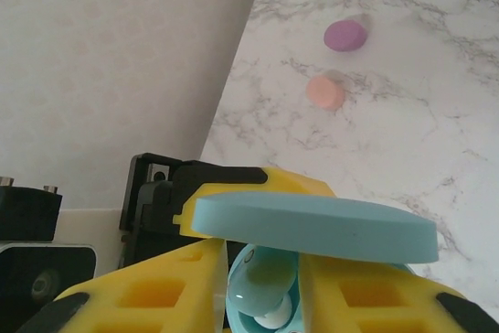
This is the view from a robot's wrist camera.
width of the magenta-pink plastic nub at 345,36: 0.063 meters
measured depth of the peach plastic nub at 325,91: 0.504 meters
